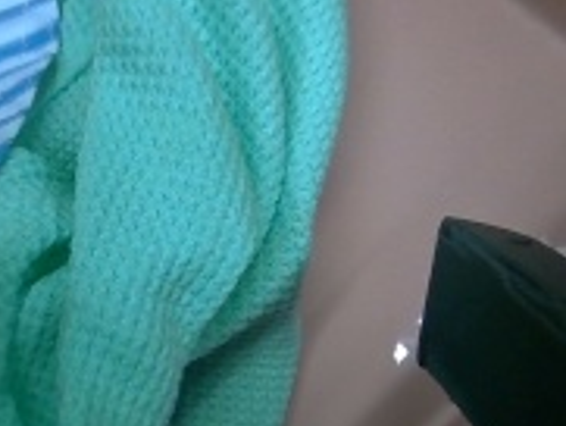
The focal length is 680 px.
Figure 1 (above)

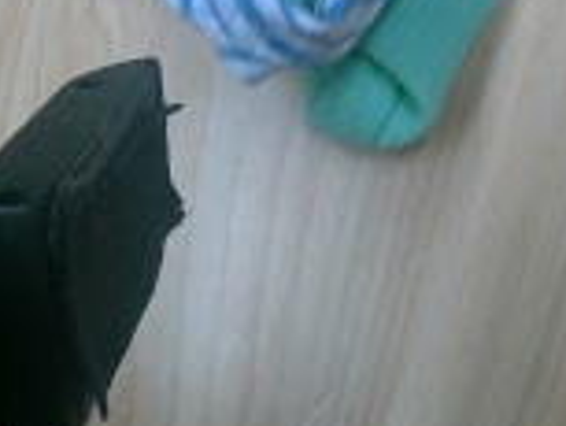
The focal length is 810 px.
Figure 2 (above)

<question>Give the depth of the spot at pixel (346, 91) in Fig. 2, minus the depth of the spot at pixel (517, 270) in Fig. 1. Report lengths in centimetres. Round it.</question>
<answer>8 centimeters</answer>
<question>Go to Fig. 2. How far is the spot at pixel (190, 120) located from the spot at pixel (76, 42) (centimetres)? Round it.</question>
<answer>4 centimeters</answer>
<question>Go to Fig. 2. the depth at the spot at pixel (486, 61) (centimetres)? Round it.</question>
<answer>18 centimeters</answer>
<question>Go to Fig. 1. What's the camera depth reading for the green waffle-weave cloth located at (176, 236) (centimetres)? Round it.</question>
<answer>11 centimeters</answer>
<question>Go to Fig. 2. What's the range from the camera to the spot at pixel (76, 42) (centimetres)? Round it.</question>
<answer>22 centimeters</answer>
